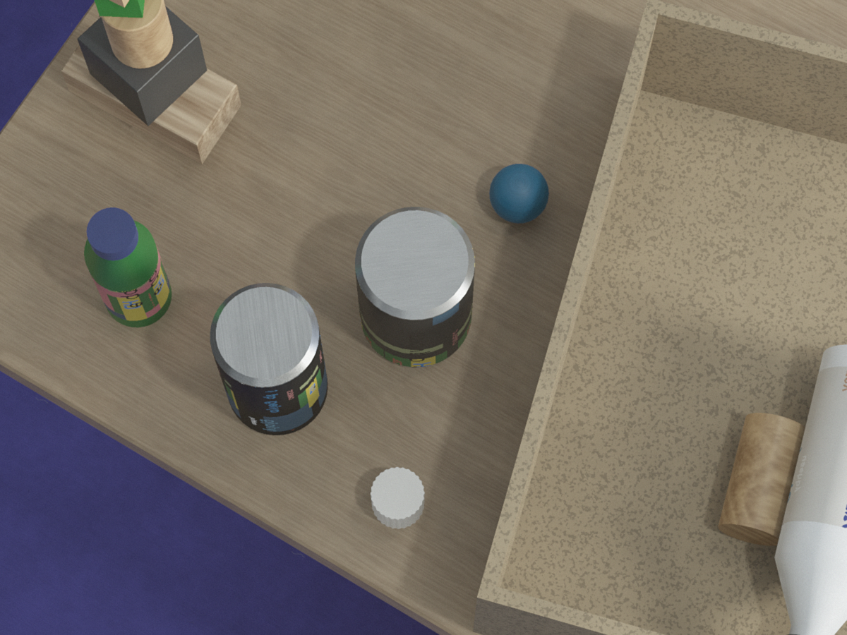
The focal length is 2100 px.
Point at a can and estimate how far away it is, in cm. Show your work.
Pixel: (415, 286)
Endpoints: (357, 287), (473, 287)
Size in pixels = 473 - 357 = 116 px
Actual size: about 7.1 cm
Distance = focal length * actual size / size in pixels = 2100 * 7.1 / 116 = 128.5 cm
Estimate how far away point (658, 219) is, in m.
1.412
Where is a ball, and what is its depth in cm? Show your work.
Pixel: (519, 193)
Endpoints: (498, 214), (540, 172)
Size in pixels = sqrt((540 - 498)^2 + (214 - 172)^2) = 59 px
Actual size: about 3.9 cm
Distance = focal length * actual size / size in pixels = 2100 * 3.9 / 59 = 138.8 cm
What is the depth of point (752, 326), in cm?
138.9
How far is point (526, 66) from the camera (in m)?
1.451
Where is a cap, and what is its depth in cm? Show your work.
Pixel: (397, 497)
Endpoints: (397, 467), (397, 528)
Size in pixels = 528 - 467 = 61 px
Actual size: about 3.9 cm
Distance = focal length * actual size / size in pixels = 2100 * 3.9 / 61 = 134.3 cm
